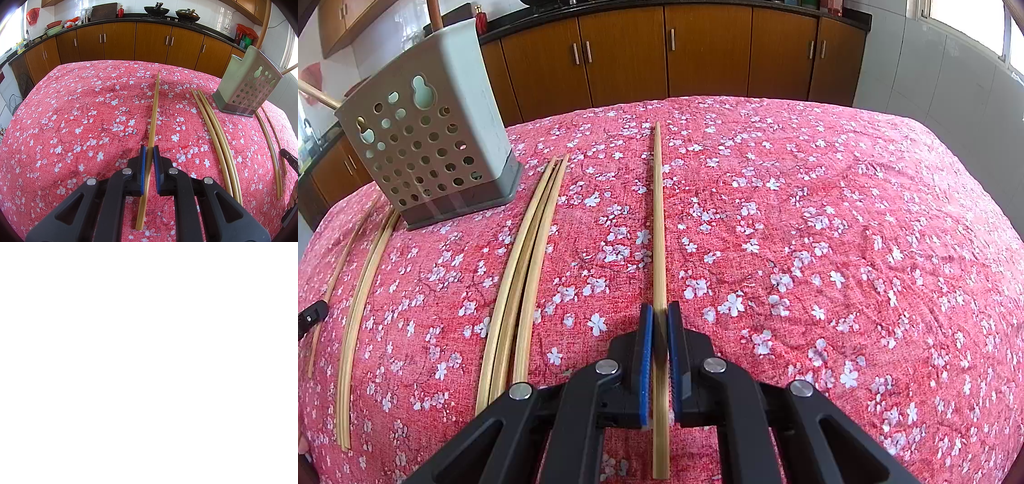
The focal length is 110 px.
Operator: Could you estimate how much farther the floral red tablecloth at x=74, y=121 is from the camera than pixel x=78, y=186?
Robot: 50 mm.
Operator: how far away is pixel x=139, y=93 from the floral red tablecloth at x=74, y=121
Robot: It comes to 112 mm.
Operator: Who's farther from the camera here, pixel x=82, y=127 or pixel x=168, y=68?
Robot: The farther one is pixel x=168, y=68.
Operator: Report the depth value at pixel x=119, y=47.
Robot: About 1068 mm from the camera.
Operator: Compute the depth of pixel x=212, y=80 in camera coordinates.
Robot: Maybe 261 mm.
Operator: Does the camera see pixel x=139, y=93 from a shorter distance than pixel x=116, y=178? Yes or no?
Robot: No.
